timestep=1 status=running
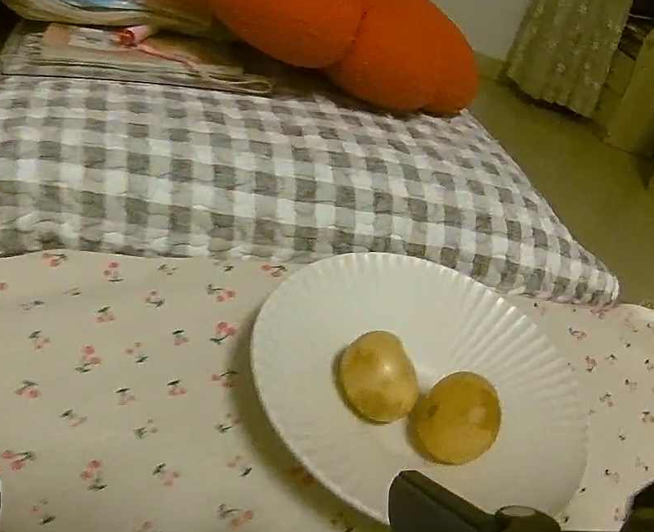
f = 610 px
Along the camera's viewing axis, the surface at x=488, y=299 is 0.41 m out.
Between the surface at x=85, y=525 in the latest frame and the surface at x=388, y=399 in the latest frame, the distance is 0.17 m.
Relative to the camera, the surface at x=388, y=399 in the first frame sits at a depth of 0.32 m.
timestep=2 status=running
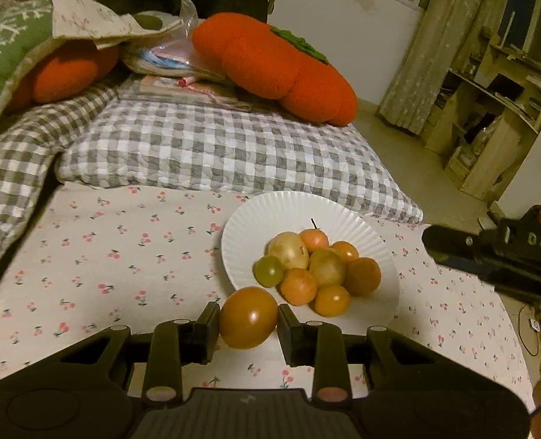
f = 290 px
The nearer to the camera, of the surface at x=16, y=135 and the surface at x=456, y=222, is the surface at x=16, y=135.
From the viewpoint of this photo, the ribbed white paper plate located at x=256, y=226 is 0.33 m away.
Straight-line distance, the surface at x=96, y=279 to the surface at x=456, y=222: 1.63 m.
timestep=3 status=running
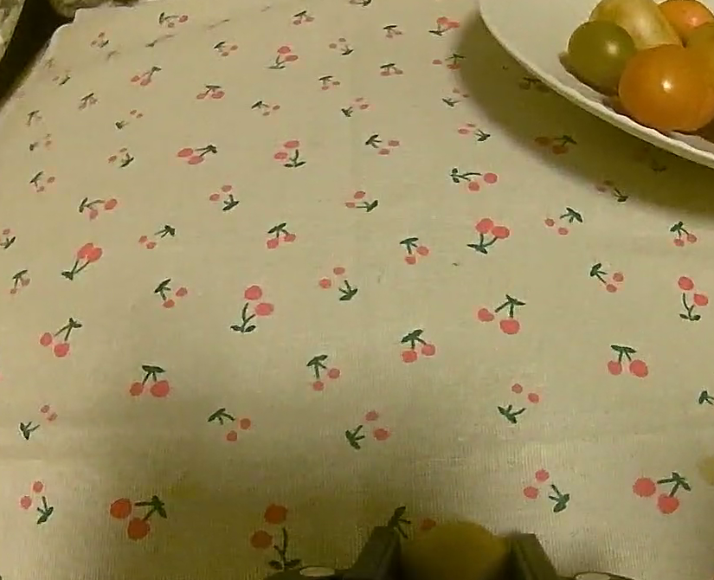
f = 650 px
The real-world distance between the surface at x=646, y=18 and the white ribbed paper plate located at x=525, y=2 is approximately 0.06 m.
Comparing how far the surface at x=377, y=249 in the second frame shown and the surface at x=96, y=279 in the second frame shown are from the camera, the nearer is the surface at x=96, y=279 in the second frame shown.
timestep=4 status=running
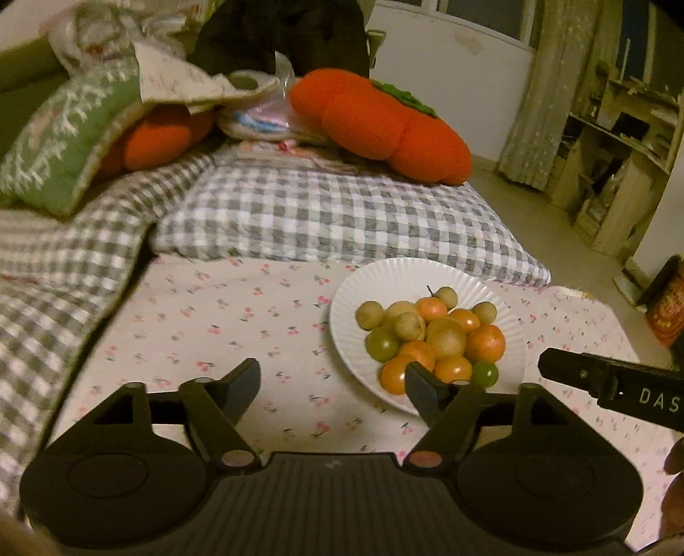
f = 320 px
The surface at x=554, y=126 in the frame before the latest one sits 0.27 m from the camera.
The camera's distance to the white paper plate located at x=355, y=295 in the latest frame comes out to 0.33 m.
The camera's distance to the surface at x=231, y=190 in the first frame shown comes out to 0.42 m.
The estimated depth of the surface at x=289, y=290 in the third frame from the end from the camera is 0.27 m.
